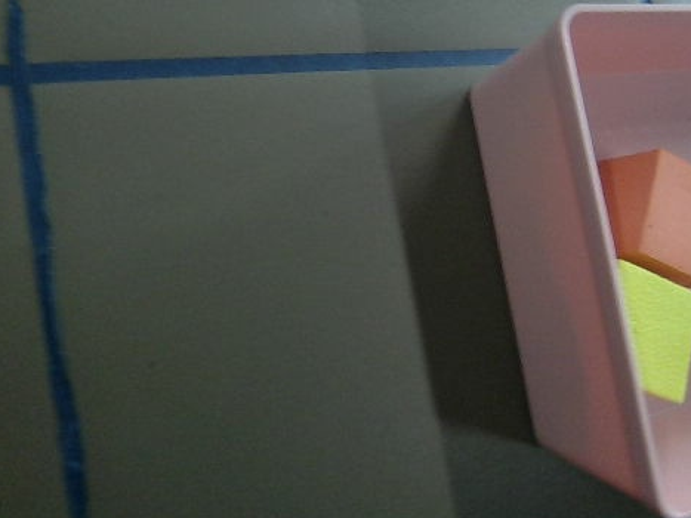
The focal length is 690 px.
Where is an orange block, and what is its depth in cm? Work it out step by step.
Location: (671, 207)
Endpoints: (651, 270), (673, 155)
Size in the image = sqrt((673 - 651)^2 + (270 - 155)^2) = 117 px
Actual size: about 6.6 cm
Distance = focal length * actual size / size in the image = 690 * 6.6 / 117 = 38.9 cm
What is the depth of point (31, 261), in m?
0.31
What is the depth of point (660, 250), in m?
0.38
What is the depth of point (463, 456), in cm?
38.1
